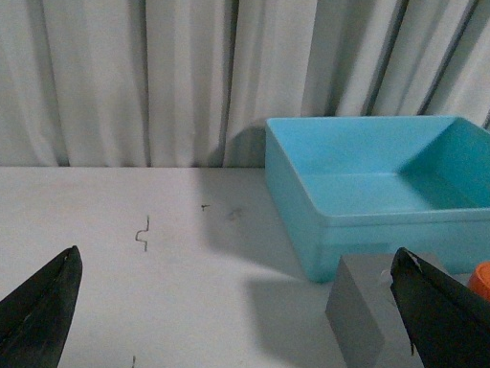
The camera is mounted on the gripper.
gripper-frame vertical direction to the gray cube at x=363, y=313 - down
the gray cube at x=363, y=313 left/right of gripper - right
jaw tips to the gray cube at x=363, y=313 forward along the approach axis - 5.2 in
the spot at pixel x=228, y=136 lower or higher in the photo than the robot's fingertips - higher
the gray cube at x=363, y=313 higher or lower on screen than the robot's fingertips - lower
